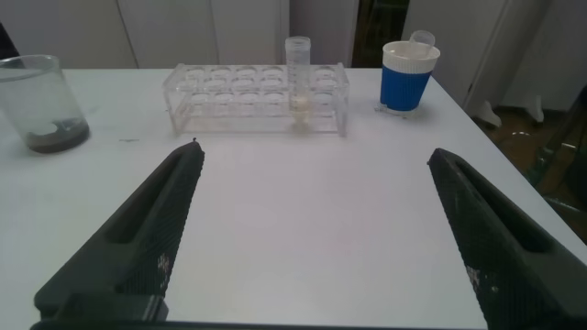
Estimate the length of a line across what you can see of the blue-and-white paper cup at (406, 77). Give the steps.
True size ≈ 6.1 cm
Endpoints: (383, 76), (428, 79)
Size in pixels = √((428 − 383)² + (79 − 76)²) = 45 px
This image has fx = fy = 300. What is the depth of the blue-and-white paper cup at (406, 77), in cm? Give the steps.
Distance = focal length × true size ÷ size in pixels = 300 × 6.1 ÷ 45 = 40.7 cm
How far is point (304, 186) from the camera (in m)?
0.334
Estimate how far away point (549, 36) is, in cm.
156.9
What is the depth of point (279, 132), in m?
0.418
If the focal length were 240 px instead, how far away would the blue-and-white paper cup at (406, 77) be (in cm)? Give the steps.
Distance = focal length × true size ÷ size in pixels = 240 × 6.1 ÷ 45 = 32.5 cm
